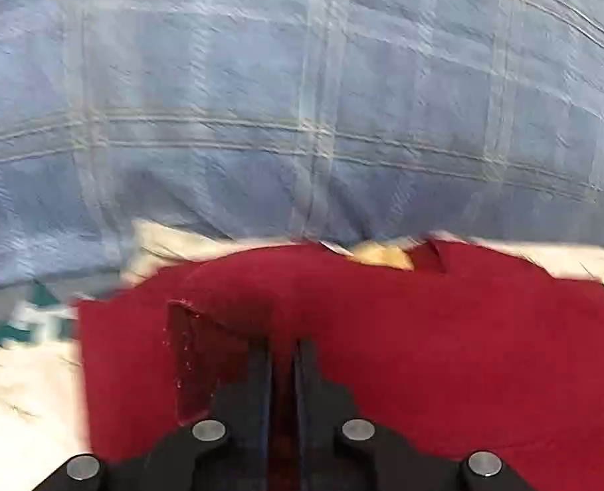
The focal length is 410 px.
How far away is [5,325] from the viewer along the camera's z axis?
230 mm

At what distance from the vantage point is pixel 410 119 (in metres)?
0.276

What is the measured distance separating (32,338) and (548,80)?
45.0 centimetres

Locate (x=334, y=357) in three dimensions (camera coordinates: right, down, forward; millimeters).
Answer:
(12, 39, 141)

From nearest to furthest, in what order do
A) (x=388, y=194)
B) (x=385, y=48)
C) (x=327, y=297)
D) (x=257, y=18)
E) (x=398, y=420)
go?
(x=398, y=420) → (x=327, y=297) → (x=257, y=18) → (x=385, y=48) → (x=388, y=194)

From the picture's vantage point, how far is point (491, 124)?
29.4 centimetres

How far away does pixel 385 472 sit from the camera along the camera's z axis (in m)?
0.063

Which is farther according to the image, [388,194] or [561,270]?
[561,270]

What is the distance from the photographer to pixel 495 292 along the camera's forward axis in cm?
19.0

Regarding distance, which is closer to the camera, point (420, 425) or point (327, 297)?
point (420, 425)

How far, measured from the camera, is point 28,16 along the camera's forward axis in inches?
7.36

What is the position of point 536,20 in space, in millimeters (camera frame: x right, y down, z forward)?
(200, -188, 266)

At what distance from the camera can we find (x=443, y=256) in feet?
1.002

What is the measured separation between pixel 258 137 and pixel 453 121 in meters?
0.148

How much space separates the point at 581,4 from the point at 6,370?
54.1cm

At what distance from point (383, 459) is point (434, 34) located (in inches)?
11.06

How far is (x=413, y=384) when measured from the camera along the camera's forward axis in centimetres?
14.4

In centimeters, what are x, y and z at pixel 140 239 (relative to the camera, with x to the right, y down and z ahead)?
(-11.3, -0.4, 27.2)

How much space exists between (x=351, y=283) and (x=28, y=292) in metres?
0.243

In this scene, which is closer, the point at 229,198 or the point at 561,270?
the point at 229,198

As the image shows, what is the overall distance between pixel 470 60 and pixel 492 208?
0.128 m

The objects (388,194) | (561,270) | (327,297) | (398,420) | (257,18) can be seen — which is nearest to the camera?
(398,420)

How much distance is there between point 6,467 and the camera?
15.4 cm
